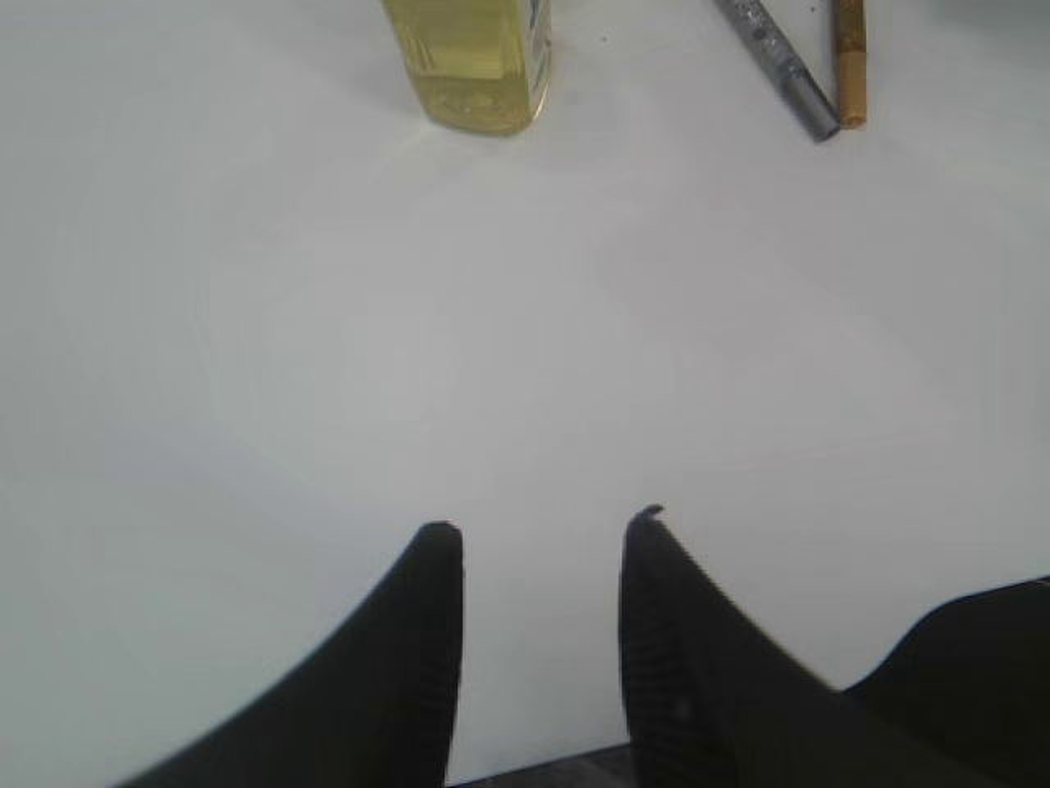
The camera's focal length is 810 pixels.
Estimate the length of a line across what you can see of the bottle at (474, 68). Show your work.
Actual size ~ 6.7 cm
Edges: (406, 68), (550, 68)
Size in the image = 550 - 406 = 144 px
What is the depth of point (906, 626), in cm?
33.3
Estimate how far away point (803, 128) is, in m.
0.38
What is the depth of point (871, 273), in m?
0.36
